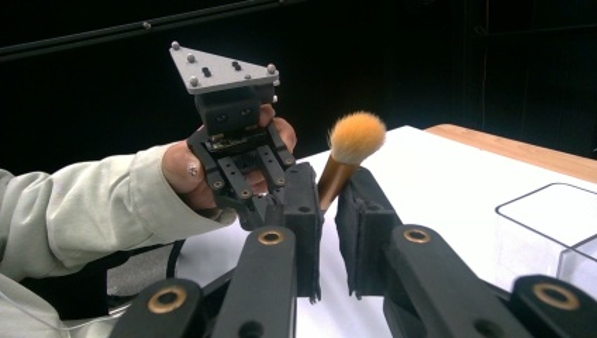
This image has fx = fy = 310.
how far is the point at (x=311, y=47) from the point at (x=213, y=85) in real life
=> 109.1 cm
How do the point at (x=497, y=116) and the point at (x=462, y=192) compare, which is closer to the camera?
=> The point at (x=462, y=192)
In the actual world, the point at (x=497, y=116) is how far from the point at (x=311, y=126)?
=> 90.2 cm
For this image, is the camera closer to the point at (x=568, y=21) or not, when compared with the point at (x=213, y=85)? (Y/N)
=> N
